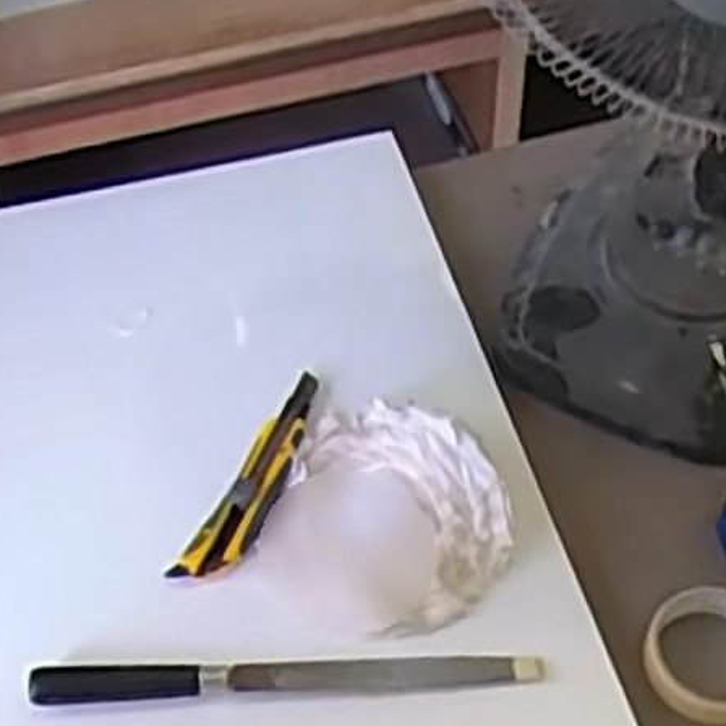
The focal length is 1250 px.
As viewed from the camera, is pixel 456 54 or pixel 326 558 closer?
pixel 326 558

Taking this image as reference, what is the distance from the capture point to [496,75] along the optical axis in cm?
169.2

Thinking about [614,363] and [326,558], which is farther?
[614,363]

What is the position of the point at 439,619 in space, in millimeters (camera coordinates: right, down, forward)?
(51, 169, 814)

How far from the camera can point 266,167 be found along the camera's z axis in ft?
3.692

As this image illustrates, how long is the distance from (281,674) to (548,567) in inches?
7.56

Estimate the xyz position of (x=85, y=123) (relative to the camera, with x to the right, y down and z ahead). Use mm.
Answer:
(-369, -316, 1675)

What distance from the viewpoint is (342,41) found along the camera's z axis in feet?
5.470

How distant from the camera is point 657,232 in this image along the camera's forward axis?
0.978m

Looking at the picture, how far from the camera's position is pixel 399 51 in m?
1.688

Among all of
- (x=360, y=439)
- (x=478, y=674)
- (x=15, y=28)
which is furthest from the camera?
(x=15, y=28)

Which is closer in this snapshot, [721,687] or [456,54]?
[721,687]

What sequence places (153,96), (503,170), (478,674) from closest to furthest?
(478,674) < (503,170) < (153,96)

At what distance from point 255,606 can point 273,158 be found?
0.454 metres

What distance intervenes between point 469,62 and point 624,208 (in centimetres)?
75.9

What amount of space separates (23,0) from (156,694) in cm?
146.3

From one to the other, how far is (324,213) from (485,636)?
1.428 feet

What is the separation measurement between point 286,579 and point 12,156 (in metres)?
1.050

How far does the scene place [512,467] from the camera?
0.861 meters

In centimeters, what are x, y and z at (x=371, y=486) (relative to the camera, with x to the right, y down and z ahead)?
(0.6, 8.8, 88.5)

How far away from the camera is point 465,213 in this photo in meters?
1.105

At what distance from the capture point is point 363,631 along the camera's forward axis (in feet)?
2.672

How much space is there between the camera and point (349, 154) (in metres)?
1.125
